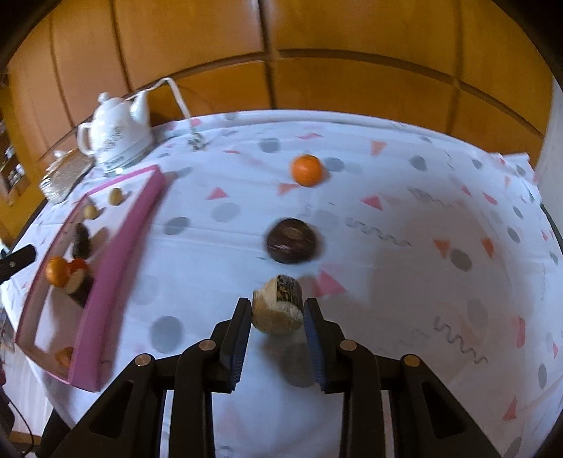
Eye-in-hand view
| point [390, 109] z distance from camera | 33.0 cm |
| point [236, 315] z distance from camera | 10.0 cm |
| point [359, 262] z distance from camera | 17.7 cm |
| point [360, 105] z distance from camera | 34.3 cm |
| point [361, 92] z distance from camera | 32.1 cm |
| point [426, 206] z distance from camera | 21.9 cm |
